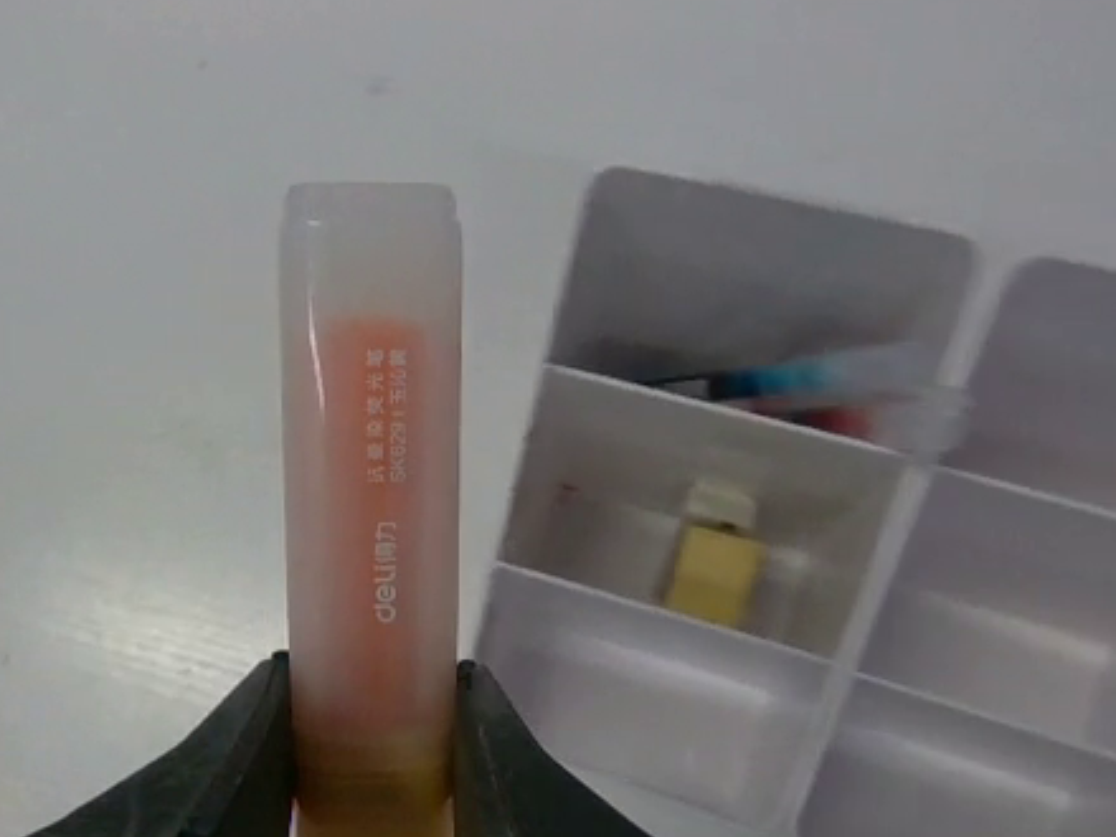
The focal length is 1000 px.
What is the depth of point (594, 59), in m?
0.40
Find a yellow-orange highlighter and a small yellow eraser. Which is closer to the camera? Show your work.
Yellow-orange highlighter: at (371, 277), depth ≈ 12.6 cm
Small yellow eraser: at (713, 569), depth ≈ 29.2 cm
Comparison: 12.6 < 29.2
Closer: yellow-orange highlighter
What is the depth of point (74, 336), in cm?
41.7
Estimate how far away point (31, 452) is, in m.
0.41
